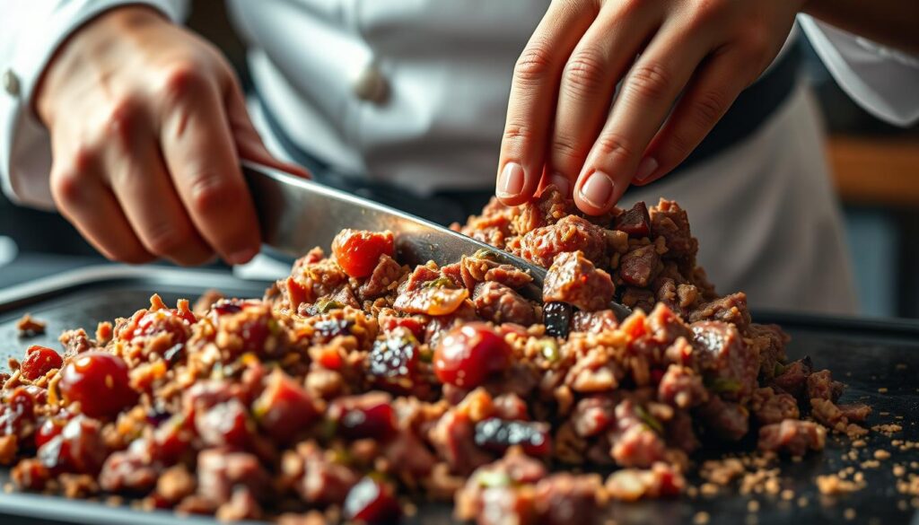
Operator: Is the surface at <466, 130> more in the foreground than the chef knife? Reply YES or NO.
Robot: NO
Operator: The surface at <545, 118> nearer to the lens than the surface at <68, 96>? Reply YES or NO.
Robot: YES
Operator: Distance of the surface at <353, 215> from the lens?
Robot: Its depth is about 63.1 centimeters.
